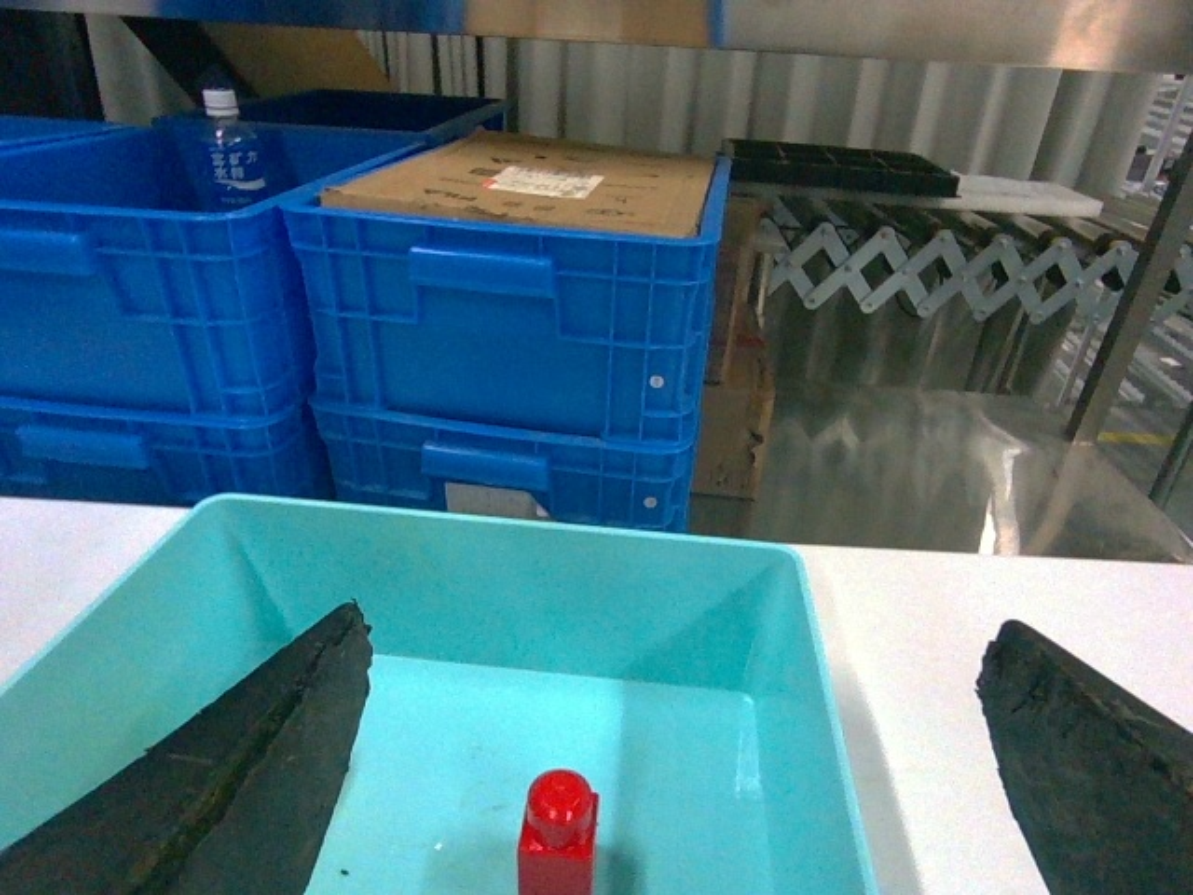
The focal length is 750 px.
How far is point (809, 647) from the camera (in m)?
0.326
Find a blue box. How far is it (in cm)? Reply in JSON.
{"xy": [783, 618], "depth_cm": 37.7}
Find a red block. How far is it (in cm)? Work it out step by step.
Pixel: (556, 836)
Edges: (521, 831), (595, 831)
Size in the image = 595 - 521 = 74 px
Physical size ≈ 3.1 cm
Depth = focal length · physical size / size in the image = 750 · 3.1 / 74 = 31.4 cm
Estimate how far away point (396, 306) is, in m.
0.561
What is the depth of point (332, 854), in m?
0.333
